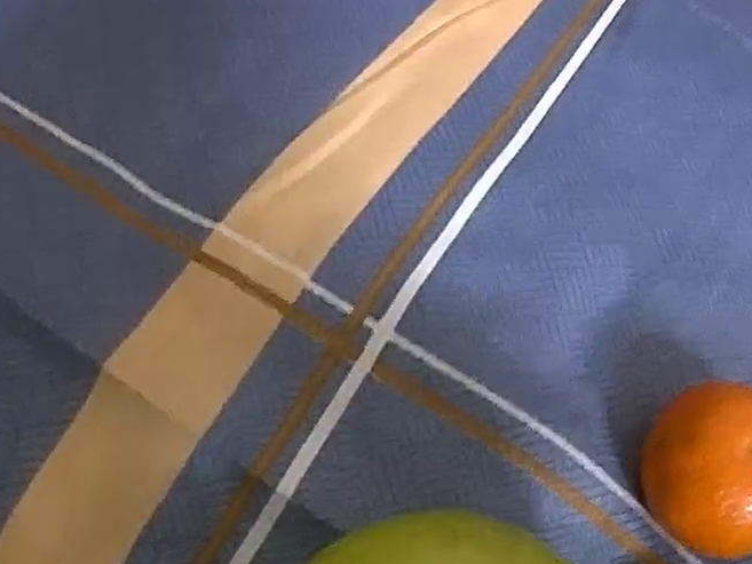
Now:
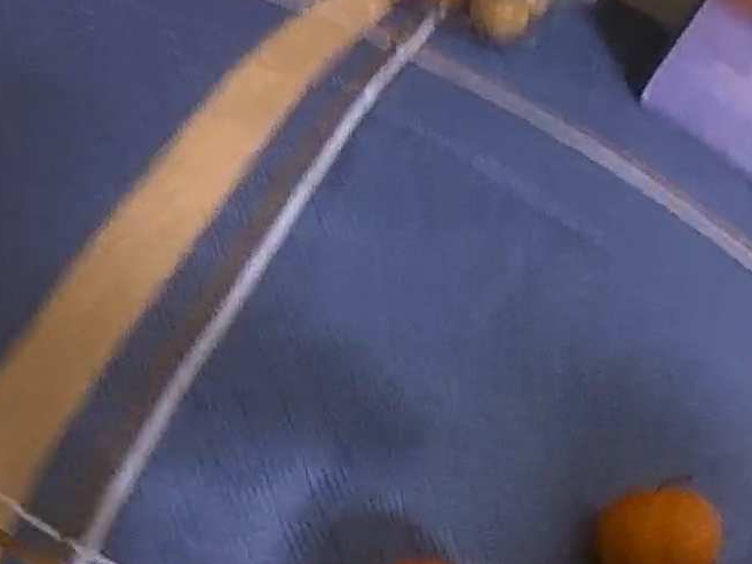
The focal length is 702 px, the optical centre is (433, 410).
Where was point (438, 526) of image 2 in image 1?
[724, 361]
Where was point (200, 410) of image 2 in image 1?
[505, 209]
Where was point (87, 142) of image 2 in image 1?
out of view
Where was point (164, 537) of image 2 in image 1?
[464, 325]
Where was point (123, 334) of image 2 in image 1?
[424, 128]
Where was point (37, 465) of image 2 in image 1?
[329, 237]
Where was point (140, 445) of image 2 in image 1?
[443, 233]
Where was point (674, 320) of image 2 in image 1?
out of view
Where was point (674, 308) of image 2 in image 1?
out of view
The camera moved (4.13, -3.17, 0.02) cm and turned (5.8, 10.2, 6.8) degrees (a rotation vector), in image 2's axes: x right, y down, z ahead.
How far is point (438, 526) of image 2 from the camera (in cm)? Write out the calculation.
Match in image 1: (724, 361)
Lens distortion: too large to triangulate
Estimated depth ≈ 18.0 cm
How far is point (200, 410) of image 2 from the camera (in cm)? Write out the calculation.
Match in image 1: (505, 209)
Lens distortion: too large to triangulate
Estimated depth ≈ 17.0 cm
